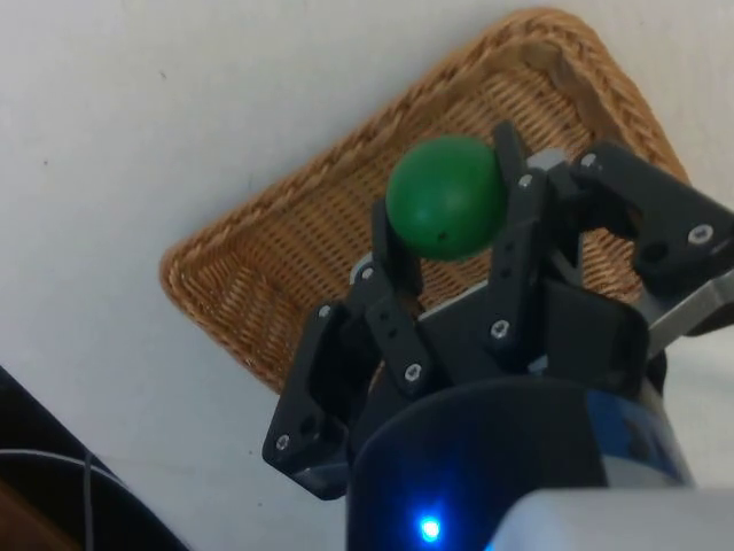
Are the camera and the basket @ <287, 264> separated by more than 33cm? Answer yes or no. yes
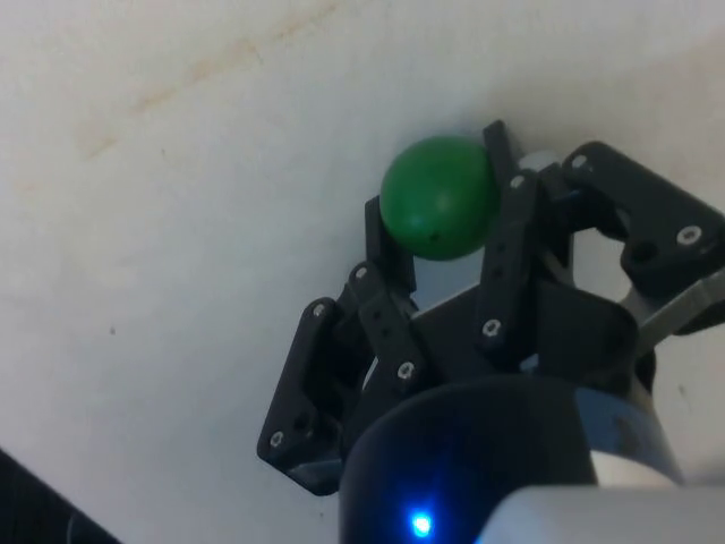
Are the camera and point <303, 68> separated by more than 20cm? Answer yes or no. yes
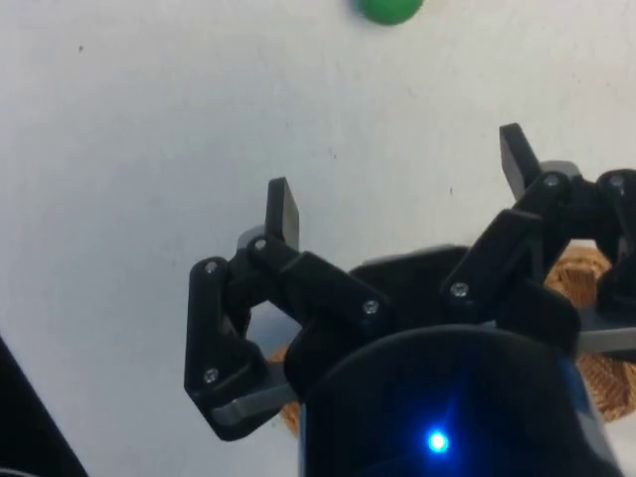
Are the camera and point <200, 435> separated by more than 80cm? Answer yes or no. no
